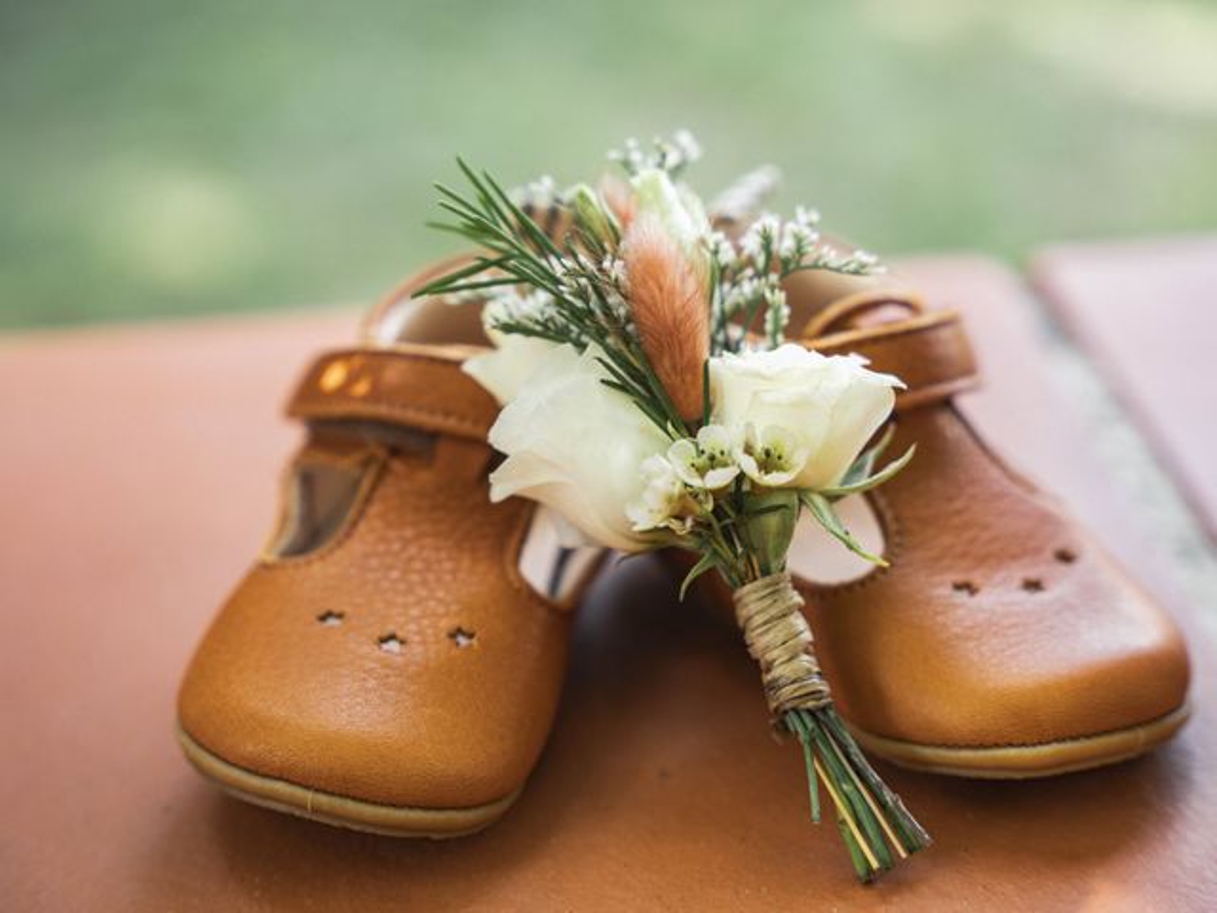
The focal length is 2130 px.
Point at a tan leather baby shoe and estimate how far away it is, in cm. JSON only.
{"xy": [390, 602], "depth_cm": 34.6}
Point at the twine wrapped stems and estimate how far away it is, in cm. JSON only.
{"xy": [822, 727], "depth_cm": 32.0}
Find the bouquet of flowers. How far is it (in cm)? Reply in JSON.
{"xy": [683, 413], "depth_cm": 31.9}
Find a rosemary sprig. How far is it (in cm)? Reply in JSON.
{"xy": [560, 280], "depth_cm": 32.4}
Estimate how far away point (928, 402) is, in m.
0.354
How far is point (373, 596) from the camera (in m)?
0.347
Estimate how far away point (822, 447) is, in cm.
31.0
